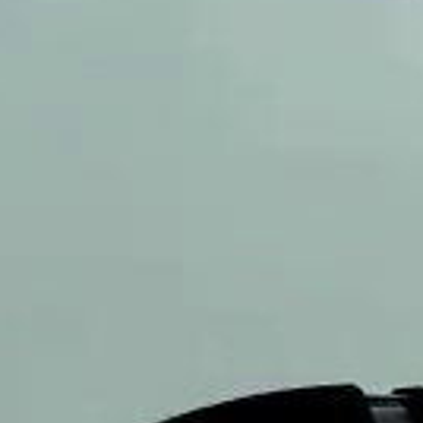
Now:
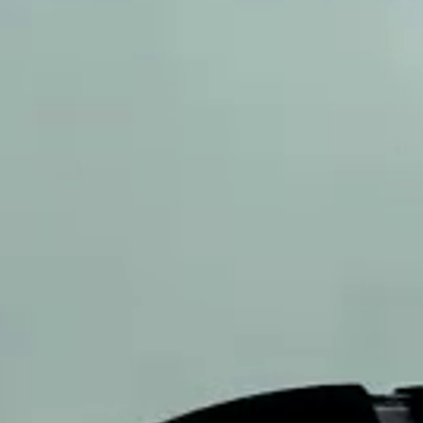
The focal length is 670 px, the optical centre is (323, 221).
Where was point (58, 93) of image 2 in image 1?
[62, 94]
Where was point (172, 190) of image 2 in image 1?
[176, 190]
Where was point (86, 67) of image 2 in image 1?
[91, 69]
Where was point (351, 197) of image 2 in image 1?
[359, 194]
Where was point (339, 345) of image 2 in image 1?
[346, 344]
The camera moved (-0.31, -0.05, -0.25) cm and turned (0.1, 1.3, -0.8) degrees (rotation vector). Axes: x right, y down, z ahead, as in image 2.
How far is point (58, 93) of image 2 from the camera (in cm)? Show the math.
In image 1: (62, 94)
Lens distortion: too large to triangulate
Depth by eye ≈ 27.9 cm
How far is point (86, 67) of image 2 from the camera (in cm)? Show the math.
In image 1: (91, 69)
Lens distortion: too large to triangulate
Depth by eye ≈ 30.1 cm
